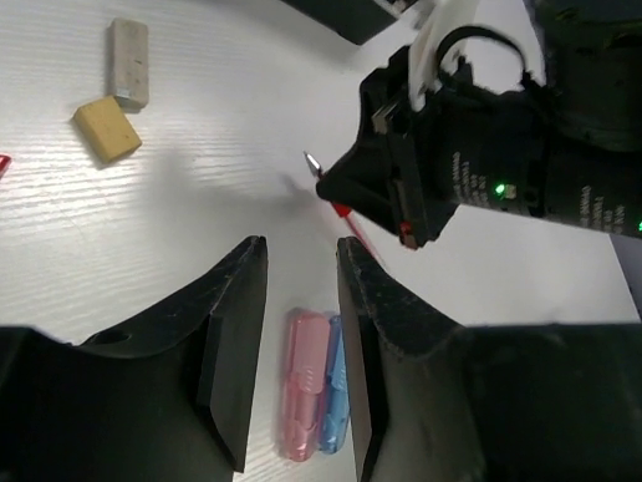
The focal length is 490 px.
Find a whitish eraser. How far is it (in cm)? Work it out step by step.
Pixel: (127, 64)
Edges: (110, 64), (148, 64)
Size in pixels = 148 - 110 = 38 px
True size ≈ 2.2 cm
Depth = focal length × true size / size in pixels = 490 × 2.2 / 38 = 28.4 cm
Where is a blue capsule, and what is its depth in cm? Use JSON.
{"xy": [337, 394], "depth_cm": 30.6}
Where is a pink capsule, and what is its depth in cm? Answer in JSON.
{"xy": [306, 385], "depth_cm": 29.5}
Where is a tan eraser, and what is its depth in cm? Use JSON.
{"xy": [108, 128], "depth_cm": 26.2}
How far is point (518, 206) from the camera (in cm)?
21.9
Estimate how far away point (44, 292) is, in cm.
23.2
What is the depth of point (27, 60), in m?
0.258
